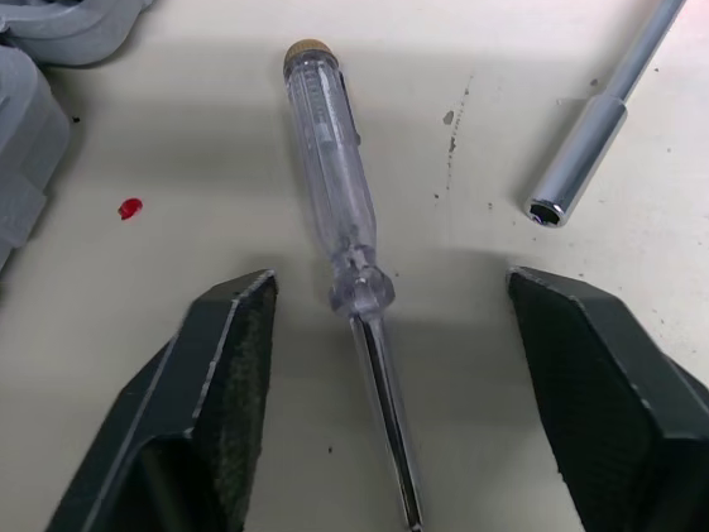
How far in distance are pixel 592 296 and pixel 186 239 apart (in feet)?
0.271

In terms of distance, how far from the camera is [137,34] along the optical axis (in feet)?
0.447

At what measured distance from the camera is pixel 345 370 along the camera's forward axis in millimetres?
97

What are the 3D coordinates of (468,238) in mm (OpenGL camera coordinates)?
(25, 6, -109)

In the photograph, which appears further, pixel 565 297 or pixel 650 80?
pixel 650 80

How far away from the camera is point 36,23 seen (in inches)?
4.50

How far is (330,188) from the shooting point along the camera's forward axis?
0.343 ft

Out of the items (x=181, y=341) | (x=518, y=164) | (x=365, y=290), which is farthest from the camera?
(x=518, y=164)

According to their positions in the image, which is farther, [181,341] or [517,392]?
[517,392]

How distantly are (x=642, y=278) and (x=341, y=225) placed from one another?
65 mm

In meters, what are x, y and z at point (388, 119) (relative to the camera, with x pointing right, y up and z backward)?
(0.008, 0.036, -0.122)

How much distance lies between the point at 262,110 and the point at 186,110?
0.065ft

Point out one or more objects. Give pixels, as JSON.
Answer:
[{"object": "clear-handled screwdriver", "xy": [330, 195]}]

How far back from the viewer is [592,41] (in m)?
0.128

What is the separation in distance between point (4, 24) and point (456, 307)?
4.90 inches

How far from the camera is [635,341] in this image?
0.219 feet

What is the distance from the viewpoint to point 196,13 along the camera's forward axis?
139mm

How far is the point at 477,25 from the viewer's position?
13.3 cm
